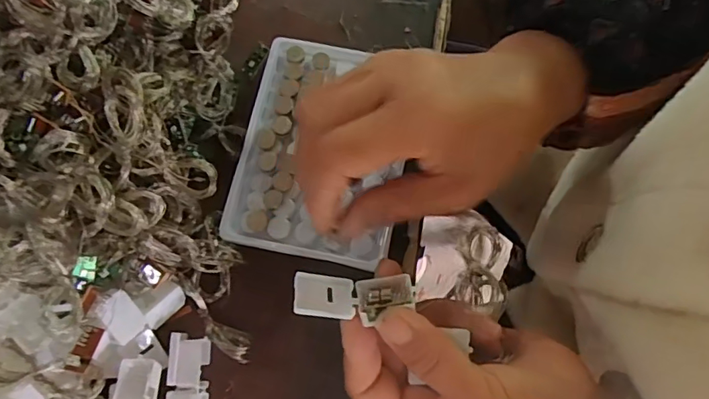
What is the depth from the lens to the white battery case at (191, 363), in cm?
27.6
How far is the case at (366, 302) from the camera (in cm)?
22.8
